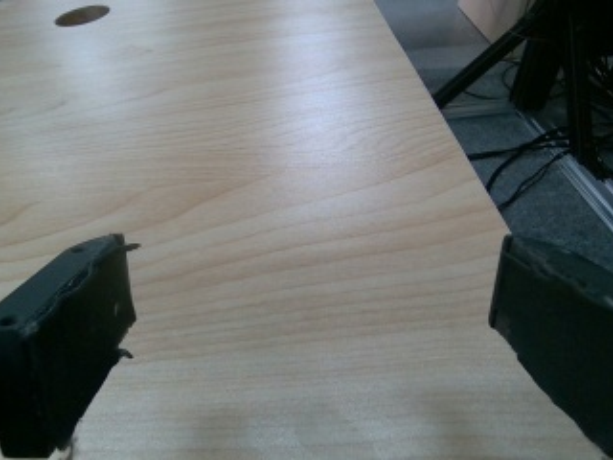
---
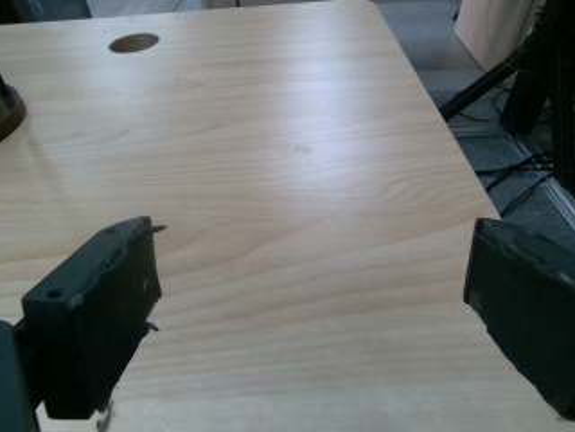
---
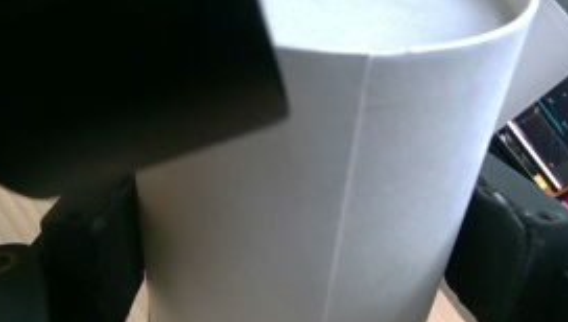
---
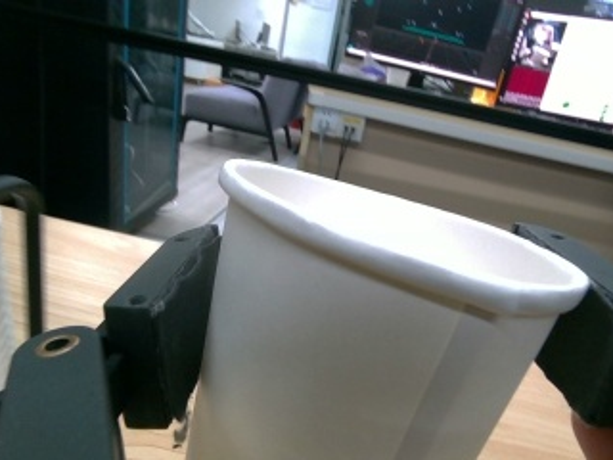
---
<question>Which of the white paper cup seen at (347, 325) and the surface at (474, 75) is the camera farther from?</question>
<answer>Probably the surface at (474, 75).</answer>
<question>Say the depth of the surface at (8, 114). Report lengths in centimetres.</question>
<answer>I'd say 118.2 cm.</answer>
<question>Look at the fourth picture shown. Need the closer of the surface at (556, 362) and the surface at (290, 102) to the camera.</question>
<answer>The surface at (556, 362) is closer to the camera.</answer>
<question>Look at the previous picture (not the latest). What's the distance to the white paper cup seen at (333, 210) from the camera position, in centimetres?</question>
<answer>Roughly 5.7 cm from the viewpoint.</answer>
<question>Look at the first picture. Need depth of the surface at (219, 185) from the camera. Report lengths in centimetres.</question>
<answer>Around 18.6 cm.</answer>
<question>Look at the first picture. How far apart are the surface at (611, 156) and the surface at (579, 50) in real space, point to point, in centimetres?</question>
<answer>I get 29.5 cm.</answer>
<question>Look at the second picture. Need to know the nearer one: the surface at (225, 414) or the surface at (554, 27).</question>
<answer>The surface at (225, 414) is nearer the lens.</answer>
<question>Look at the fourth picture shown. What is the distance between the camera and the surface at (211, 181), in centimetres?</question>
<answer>The camera is 258.4 cm from the surface at (211, 181).</answer>
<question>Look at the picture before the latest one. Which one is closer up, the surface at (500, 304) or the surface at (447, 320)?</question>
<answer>The nearer one is the surface at (500, 304).</answer>
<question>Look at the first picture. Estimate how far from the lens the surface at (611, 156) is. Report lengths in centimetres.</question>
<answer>118.0 cm from the camera.</answer>
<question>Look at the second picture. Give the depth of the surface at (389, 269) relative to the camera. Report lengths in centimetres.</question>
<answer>Around 17.7 cm.</answer>
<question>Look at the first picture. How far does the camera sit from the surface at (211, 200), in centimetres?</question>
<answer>Depth: 17.9 cm.</answer>
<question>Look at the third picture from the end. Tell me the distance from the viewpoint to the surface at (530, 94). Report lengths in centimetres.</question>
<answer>Looks like 126.1 cm.</answer>
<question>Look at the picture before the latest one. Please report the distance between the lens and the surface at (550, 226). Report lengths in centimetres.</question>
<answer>The camera is 6.9 cm from the surface at (550, 226).</answer>
